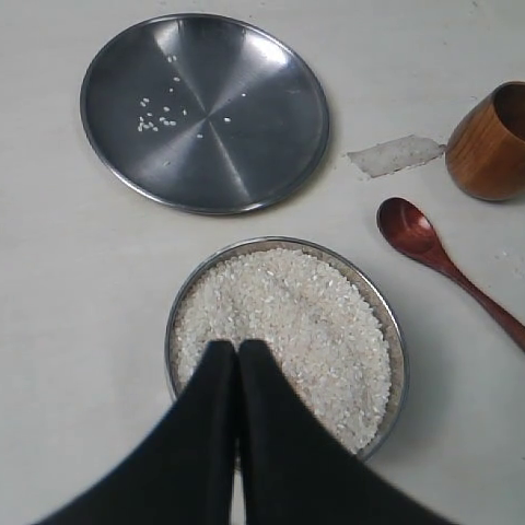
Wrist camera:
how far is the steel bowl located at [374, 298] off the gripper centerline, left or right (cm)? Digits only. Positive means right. +8.6
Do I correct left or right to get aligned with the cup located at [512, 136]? right
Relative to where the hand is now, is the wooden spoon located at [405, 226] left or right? right
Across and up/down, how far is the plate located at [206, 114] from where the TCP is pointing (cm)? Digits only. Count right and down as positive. -2.2, -1.1
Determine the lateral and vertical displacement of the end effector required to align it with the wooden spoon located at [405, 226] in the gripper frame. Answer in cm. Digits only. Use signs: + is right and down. +13.6, +6.9
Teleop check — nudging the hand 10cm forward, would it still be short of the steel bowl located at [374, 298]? yes
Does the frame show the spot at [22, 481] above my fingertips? no
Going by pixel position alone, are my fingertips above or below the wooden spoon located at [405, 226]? below
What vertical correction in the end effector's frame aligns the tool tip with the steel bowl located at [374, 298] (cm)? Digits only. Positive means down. +7.8
